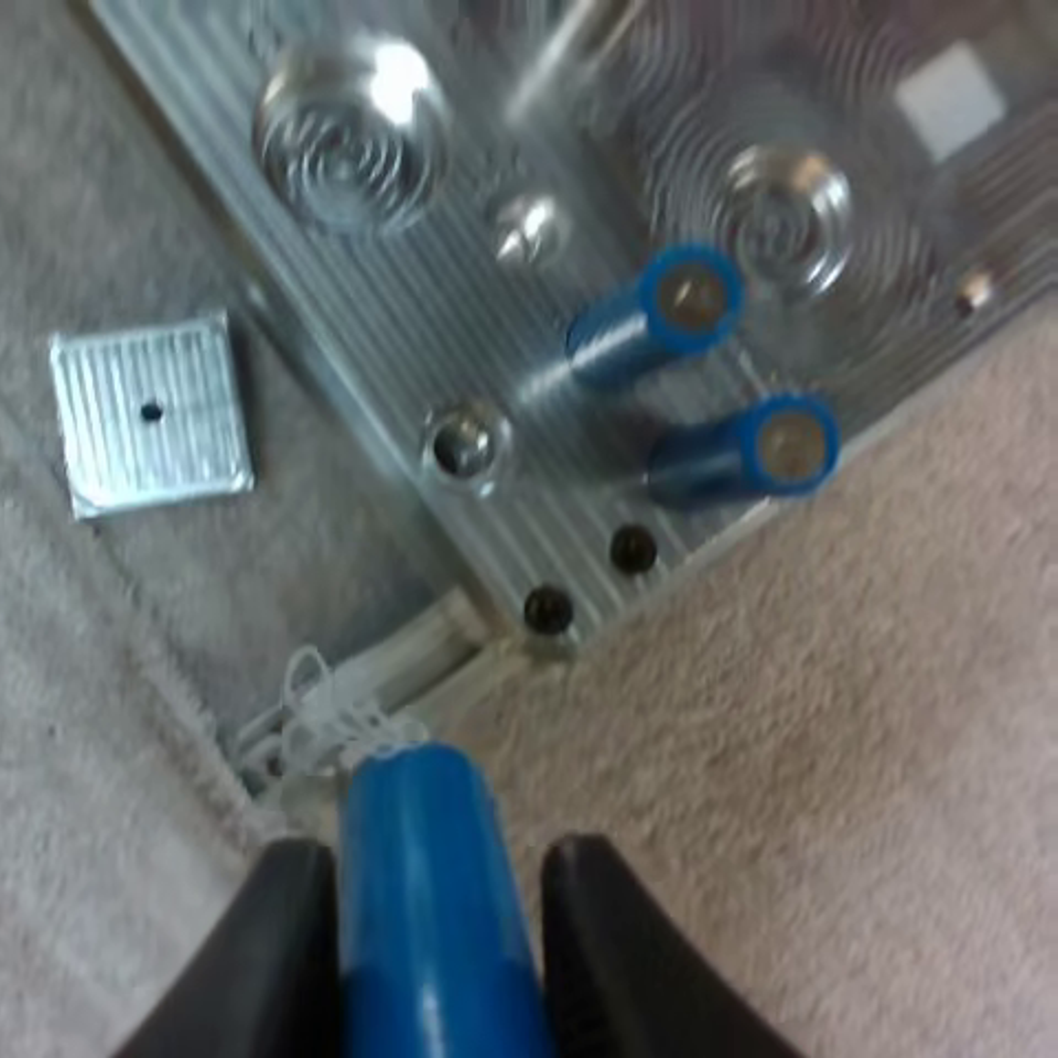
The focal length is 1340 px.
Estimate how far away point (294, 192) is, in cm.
27.2
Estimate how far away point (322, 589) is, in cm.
32.6
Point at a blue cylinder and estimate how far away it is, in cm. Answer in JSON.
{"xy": [776, 450], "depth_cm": 23.4}
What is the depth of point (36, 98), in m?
0.320
